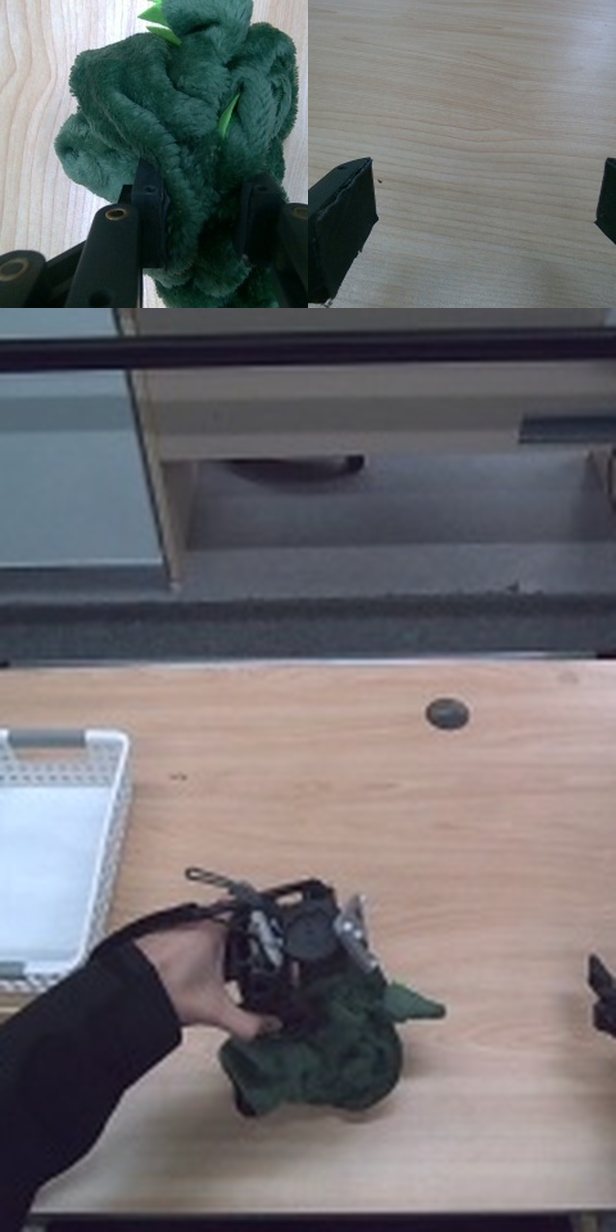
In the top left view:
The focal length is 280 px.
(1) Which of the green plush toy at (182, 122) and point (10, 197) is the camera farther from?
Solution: point (10, 197)
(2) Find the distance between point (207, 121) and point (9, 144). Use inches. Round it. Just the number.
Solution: 6
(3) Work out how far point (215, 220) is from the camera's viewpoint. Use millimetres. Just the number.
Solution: 78
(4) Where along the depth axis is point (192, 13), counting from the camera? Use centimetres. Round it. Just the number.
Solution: 8
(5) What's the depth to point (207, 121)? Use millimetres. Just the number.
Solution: 72
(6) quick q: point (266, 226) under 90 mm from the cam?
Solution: Yes
